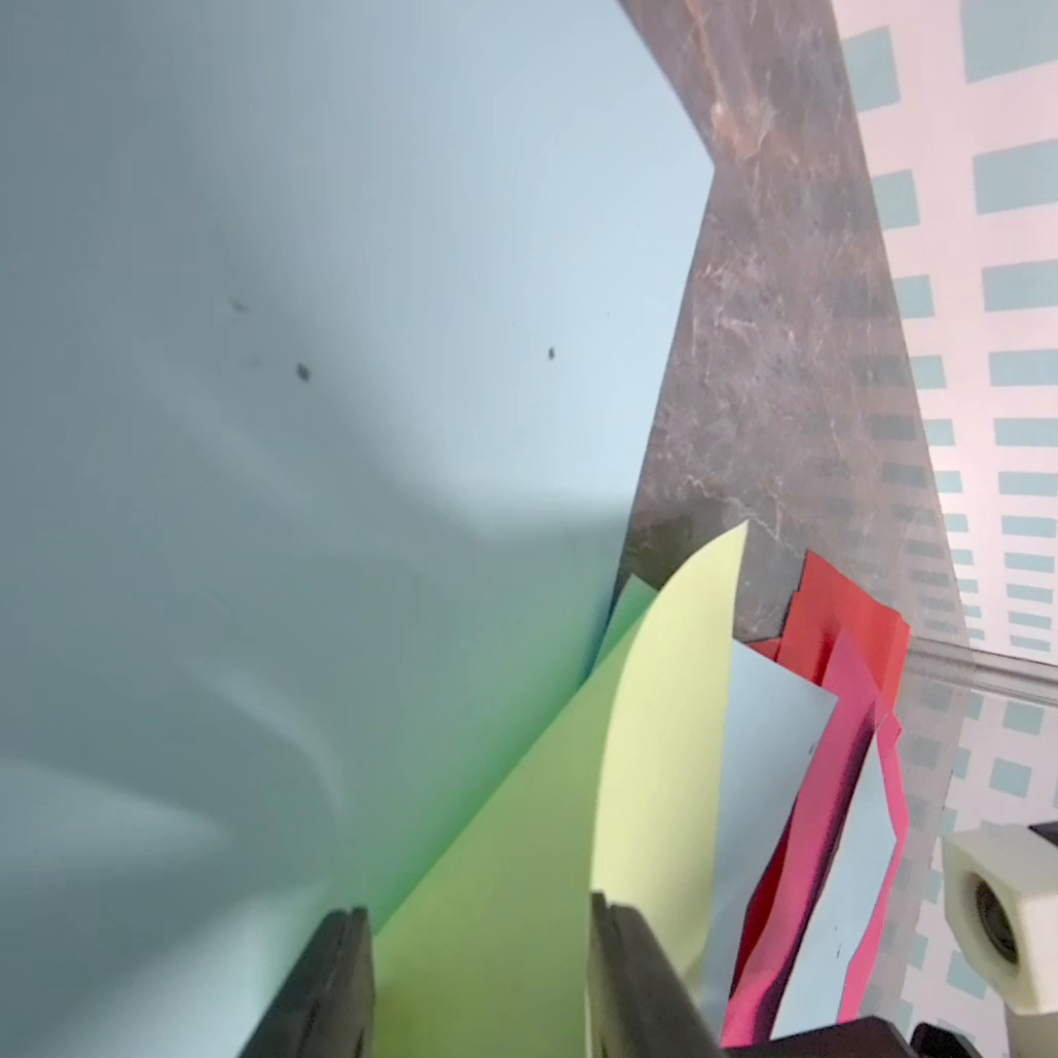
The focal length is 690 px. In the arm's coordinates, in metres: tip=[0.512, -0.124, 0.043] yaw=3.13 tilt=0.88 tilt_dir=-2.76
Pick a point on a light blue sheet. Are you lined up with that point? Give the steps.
Light blue sheet: at (52, 474)
Going straight down, the gripper lands at: (407, 914)
Gap right in the image ≈ -0.039 m
Gap up in the image ≈ 0.063 m
Image right, in the arm's axes = (cos(yaw), sin(yaw)) = (cos(3.13), sin(3.13)) = (-1.000, 0.012)
Image up, in the arm's axes = (-sin(yaw), cos(yaw)) = (-0.012, -1.000)
Move = gap right * image right + gap up * image up = -0.039 * (-1.000, 0.012) + 0.063 * (-0.012, -1.000) = (0.038, -0.063) m
New position = tip + move = (0.512, -0.124) + (0.038, -0.063) = (0.550, -0.187) m
Length of the move = sqrt(0.038^2 + (-0.063)^2) = 0.074 m
Lined up (within 0.02 m)? 0.074 >= 0.02, so no
